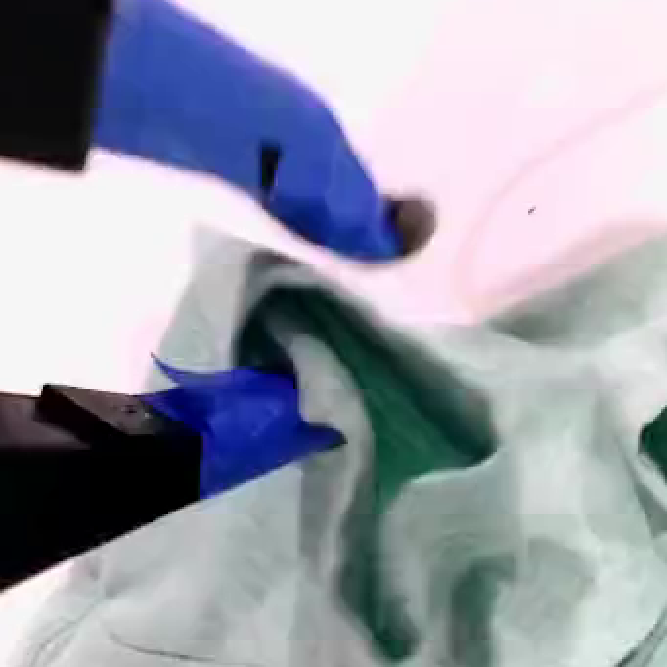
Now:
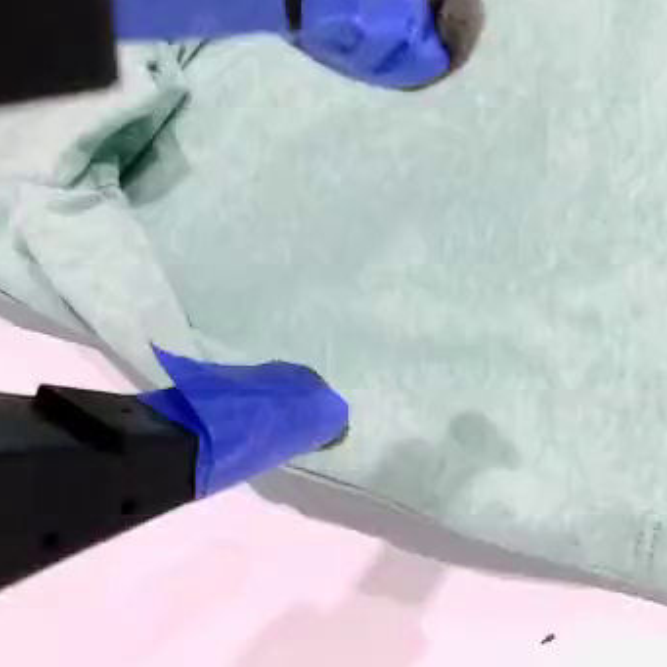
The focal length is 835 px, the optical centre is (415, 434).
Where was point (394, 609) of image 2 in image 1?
out of view
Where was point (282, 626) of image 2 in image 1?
out of view
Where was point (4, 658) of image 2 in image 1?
out of view
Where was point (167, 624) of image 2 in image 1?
out of view
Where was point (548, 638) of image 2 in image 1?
out of view
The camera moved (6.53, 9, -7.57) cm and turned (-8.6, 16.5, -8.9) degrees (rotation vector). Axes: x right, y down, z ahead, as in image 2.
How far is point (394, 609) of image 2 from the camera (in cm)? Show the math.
In image 1: out of view, so can't triangulate
Estimated depth: about 15.9 cm
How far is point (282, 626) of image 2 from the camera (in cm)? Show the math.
In image 1: out of view, so can't triangulate
Estimated depth: about 16.5 cm
